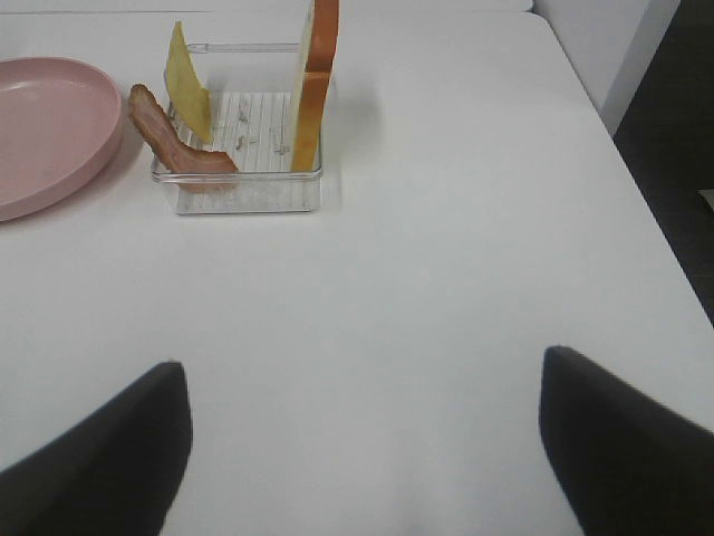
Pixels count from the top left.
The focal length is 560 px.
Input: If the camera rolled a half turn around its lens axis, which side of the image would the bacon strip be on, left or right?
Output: right
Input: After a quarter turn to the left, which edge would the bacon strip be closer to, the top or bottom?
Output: bottom
